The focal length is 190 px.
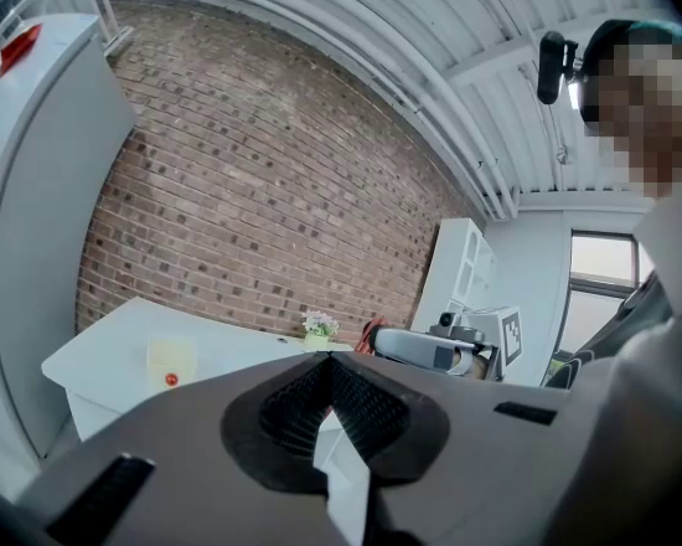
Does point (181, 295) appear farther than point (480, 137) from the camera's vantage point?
No

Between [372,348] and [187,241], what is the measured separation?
90.3 cm

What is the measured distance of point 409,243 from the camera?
4.596 feet

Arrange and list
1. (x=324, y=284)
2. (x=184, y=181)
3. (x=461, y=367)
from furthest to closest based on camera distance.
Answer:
(x=324, y=284), (x=184, y=181), (x=461, y=367)

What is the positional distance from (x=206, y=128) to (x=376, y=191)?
3.427 feet

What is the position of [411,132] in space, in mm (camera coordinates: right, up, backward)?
(606, 1177, -1285)

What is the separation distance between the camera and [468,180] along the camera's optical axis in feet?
5.620

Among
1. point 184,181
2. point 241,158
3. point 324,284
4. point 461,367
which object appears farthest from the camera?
point 324,284

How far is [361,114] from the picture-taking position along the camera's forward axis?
3.354ft

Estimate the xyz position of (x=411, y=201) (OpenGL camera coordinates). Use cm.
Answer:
(55.2, 55.1, -135.3)

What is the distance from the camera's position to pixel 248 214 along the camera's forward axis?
80.3 centimetres

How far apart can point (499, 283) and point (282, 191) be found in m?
2.557

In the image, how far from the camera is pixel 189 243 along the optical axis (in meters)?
0.686

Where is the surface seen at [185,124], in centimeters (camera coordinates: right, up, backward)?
(-72.9, 68.5, -55.6)

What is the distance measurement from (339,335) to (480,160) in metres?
1.998

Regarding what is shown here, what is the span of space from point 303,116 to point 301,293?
3.313 feet

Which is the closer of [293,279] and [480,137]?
[293,279]

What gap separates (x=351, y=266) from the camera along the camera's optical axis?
1149 millimetres

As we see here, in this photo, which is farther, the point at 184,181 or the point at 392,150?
the point at 392,150

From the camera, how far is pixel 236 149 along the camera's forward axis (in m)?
0.711

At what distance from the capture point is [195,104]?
55.0 centimetres

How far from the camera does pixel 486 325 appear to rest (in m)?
0.171

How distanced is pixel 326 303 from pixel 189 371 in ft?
2.660
